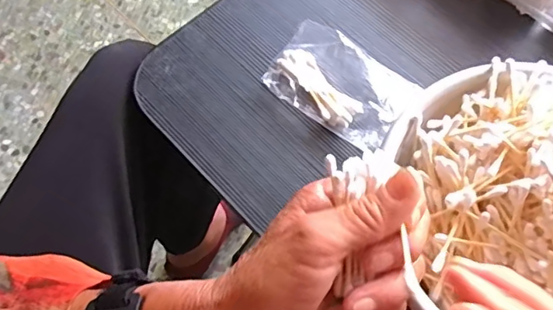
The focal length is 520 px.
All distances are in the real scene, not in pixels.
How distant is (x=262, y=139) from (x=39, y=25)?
83.7 cm

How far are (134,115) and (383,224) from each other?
0.821 ft

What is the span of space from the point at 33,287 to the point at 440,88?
0.280m

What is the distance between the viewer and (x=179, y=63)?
1.395ft

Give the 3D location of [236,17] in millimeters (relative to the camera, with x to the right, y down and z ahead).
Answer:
(-34, -117, 442)

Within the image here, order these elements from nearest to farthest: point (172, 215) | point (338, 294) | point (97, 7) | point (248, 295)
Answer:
point (248, 295) → point (338, 294) → point (172, 215) → point (97, 7)

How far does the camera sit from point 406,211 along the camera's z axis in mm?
242

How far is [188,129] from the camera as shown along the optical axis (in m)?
0.403

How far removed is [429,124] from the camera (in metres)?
0.335

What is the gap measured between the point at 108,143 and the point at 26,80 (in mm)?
700

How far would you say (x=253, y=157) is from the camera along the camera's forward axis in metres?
0.393

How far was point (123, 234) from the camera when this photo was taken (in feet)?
1.305

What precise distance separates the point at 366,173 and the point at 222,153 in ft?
0.522

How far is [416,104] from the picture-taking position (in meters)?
0.330

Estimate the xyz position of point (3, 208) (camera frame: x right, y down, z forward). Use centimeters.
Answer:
(-21.6, 4.3, 41.1)

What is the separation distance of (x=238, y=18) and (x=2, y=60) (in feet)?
2.492

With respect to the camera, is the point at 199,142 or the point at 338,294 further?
the point at 199,142

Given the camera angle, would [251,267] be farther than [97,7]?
No

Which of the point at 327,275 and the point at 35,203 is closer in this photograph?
the point at 327,275

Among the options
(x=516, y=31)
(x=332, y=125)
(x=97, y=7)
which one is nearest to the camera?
(x=332, y=125)

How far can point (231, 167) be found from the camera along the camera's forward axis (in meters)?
0.391

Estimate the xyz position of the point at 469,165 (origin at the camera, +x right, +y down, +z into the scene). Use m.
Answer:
(0.116, 0.006, 0.313)

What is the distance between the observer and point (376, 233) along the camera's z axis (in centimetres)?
24.3
